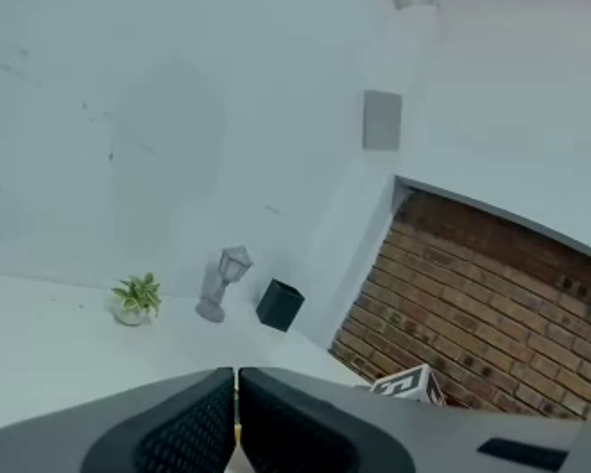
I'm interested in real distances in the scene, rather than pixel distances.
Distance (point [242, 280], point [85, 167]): 53 centimetres
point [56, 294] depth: 33 centimetres
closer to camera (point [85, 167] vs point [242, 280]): point [85, 167]
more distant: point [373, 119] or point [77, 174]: point [373, 119]
